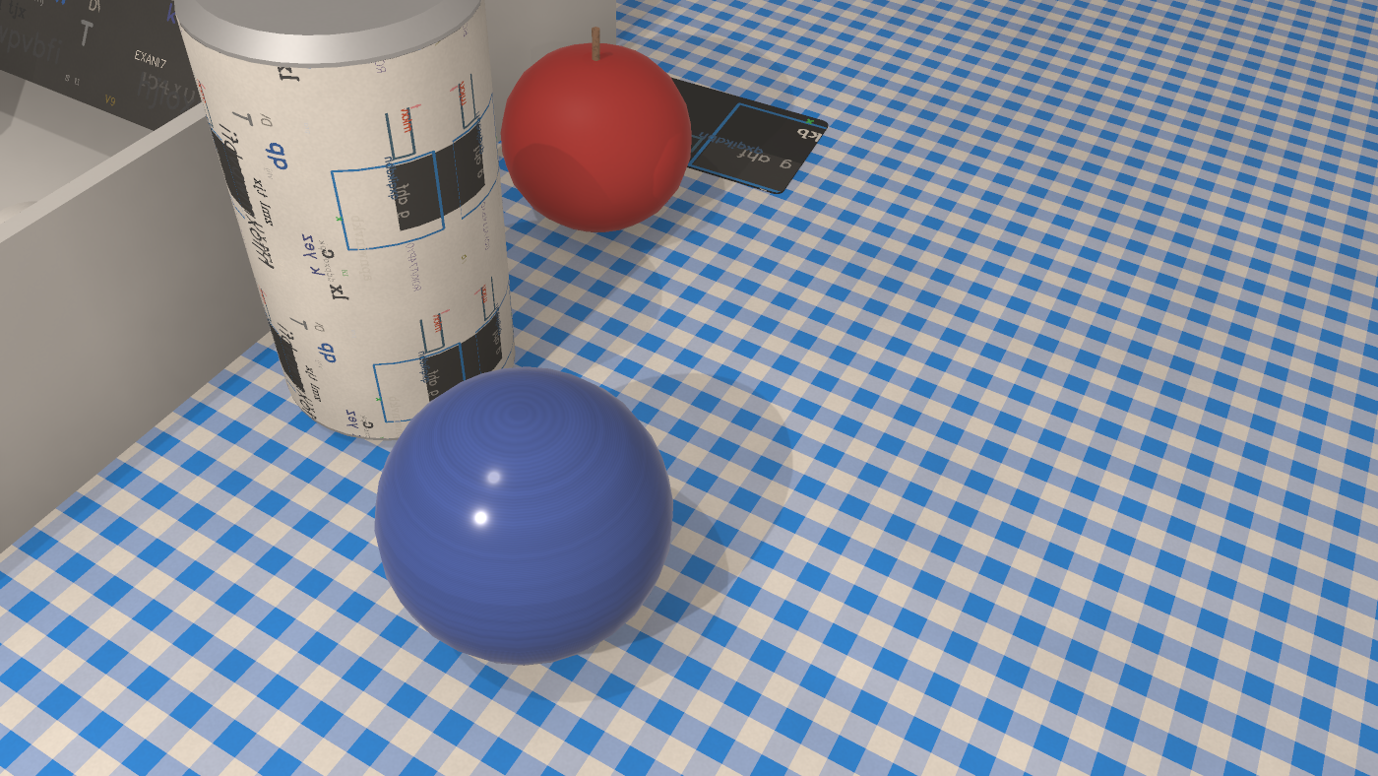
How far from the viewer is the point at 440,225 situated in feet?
0.858

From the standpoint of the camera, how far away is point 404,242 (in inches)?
10.18

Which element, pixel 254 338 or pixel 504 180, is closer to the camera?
pixel 254 338

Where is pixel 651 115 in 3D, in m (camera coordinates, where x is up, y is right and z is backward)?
(0.084, -0.012, -0.342)

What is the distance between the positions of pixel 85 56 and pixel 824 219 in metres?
0.246

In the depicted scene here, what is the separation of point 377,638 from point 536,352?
10.5 centimetres

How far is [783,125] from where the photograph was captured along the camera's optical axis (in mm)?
430

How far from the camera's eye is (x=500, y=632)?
22.6 cm

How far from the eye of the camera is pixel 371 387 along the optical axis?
28.8 centimetres

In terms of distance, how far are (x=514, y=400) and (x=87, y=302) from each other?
0.398 feet

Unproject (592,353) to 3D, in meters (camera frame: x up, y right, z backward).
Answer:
(0.011, -0.030, -0.337)

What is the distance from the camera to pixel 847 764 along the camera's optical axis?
0.248 metres

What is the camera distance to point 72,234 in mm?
261

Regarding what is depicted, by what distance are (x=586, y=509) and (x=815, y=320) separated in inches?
5.95

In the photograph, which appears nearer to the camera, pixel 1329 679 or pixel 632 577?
pixel 632 577

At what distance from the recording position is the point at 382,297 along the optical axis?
267 millimetres

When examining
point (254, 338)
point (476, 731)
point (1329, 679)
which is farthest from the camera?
point (254, 338)

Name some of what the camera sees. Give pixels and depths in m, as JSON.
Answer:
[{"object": "ball", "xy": [524, 516], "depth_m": 0.219}]
